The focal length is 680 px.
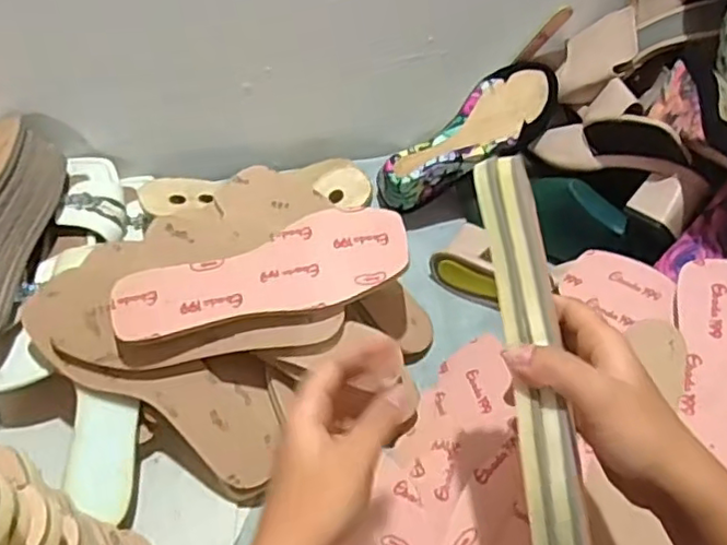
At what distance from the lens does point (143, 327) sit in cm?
55.2

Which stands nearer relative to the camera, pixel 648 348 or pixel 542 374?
pixel 542 374

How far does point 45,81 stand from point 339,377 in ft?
1.828

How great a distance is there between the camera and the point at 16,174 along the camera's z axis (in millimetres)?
664

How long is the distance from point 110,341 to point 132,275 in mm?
56

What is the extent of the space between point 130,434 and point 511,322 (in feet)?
1.230

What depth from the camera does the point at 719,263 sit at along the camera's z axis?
51.7cm

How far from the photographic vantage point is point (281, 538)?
326mm

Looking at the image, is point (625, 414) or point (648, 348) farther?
point (648, 348)

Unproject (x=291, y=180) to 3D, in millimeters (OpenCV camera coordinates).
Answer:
(-68, -90, 677)

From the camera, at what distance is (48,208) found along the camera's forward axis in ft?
2.254

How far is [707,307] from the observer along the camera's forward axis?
504 mm

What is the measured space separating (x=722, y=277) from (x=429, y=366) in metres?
0.304

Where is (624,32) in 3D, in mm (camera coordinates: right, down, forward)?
(276, -254, 690)

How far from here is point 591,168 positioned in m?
0.668

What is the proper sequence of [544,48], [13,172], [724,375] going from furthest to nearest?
1. [544,48]
2. [13,172]
3. [724,375]

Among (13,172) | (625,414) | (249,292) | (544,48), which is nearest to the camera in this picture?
(625,414)

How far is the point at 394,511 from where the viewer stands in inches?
20.53

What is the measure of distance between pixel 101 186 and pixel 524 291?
1.790ft

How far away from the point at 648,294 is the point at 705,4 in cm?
32.2

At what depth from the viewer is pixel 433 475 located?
540 mm

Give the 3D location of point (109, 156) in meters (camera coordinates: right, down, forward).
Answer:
(-0.280, -0.130, 0.797)
